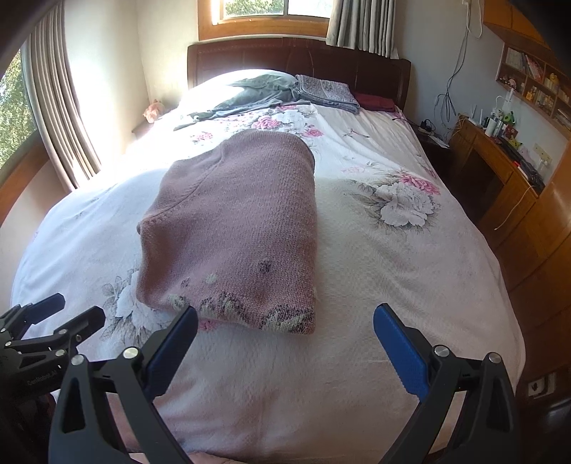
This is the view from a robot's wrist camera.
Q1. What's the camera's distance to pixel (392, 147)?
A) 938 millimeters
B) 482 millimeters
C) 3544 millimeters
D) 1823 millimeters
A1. A)

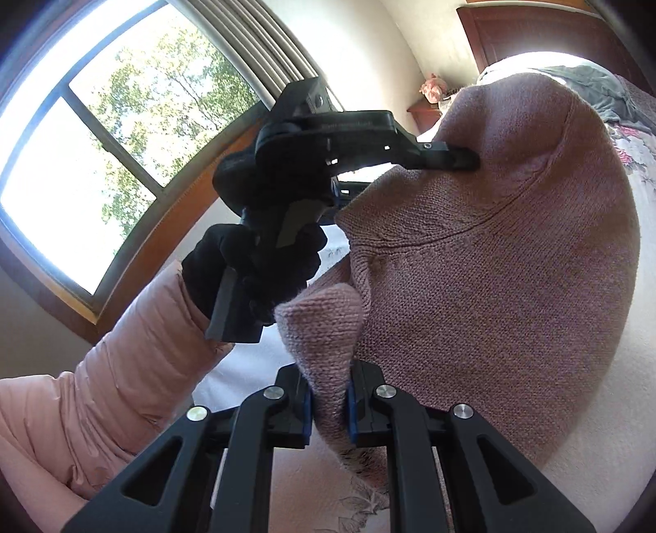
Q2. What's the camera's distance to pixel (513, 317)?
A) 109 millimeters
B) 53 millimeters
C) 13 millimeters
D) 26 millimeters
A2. A)

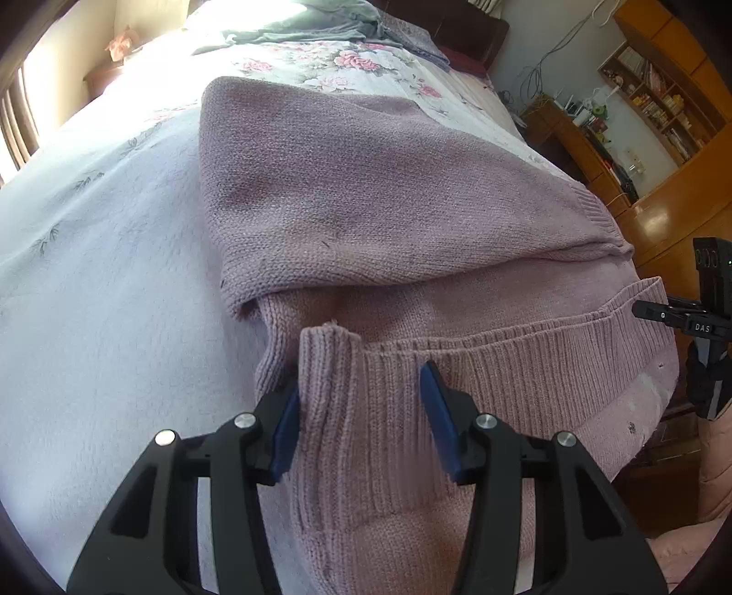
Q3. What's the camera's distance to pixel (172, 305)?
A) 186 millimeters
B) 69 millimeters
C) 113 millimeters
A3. C)

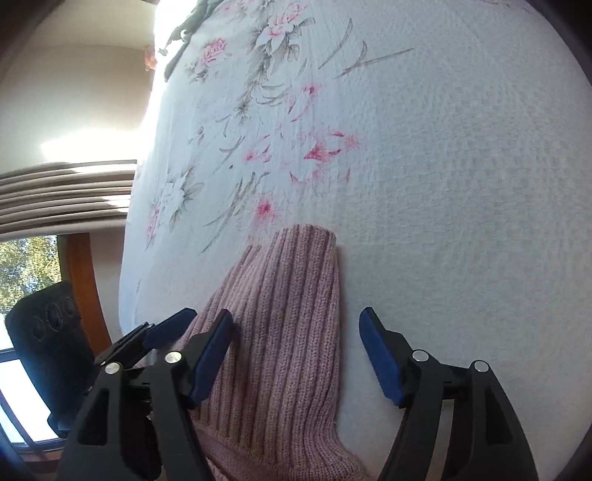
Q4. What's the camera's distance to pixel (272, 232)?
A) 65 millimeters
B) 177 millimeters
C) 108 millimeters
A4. B)

